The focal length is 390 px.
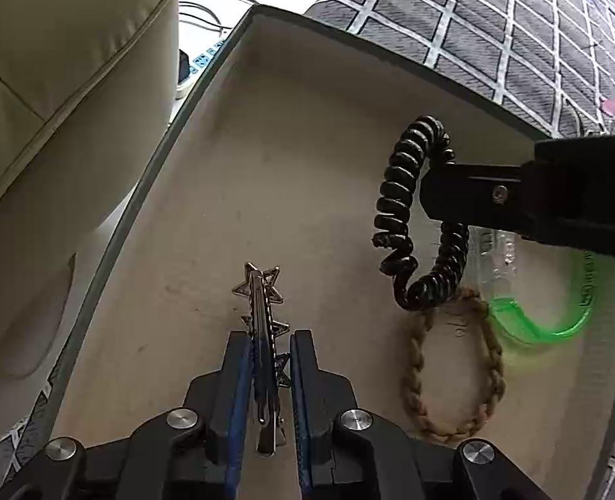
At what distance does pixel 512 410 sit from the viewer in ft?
0.485

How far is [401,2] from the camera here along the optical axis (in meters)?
0.195

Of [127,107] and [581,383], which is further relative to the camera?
[127,107]

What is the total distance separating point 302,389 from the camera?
0.295ft

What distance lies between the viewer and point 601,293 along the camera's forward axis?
0.164 m

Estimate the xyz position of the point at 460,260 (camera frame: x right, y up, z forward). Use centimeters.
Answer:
(5.1, -0.4, 12.5)

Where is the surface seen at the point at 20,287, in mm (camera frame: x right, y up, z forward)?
(-391, -54, 437)

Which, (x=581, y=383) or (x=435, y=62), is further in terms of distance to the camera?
(x=435, y=62)

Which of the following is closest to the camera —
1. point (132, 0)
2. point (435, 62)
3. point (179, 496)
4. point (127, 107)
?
point (179, 496)

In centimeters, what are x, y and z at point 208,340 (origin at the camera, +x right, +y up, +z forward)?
(-3.4, -3.2, 13.2)

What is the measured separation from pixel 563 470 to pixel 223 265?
187 millimetres

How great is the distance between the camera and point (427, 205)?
0.416ft

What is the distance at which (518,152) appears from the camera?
6.18 inches

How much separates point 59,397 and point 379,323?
111mm

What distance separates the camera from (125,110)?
38.9 cm

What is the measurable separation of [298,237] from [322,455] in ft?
0.286

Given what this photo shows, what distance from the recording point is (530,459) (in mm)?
145

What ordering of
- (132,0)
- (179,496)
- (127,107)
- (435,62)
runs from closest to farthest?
(179,496) < (435,62) < (132,0) < (127,107)

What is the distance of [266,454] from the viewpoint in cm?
12.2

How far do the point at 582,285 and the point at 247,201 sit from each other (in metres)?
0.166

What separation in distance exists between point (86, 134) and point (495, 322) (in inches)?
16.24

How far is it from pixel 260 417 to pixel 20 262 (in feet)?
1.502

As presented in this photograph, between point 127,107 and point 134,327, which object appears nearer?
point 134,327
